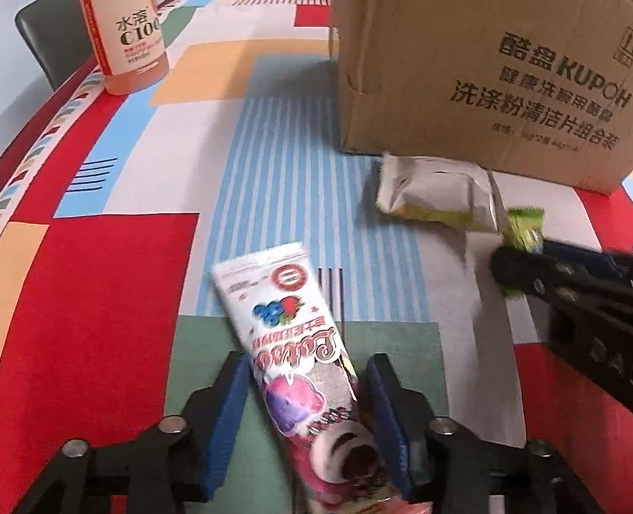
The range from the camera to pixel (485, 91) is 6 inches.
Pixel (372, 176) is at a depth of 7 inches.
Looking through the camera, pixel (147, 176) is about 7 inches away.
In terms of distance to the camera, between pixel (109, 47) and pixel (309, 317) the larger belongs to pixel (109, 47).
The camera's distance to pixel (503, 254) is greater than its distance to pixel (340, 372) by 1 inch.
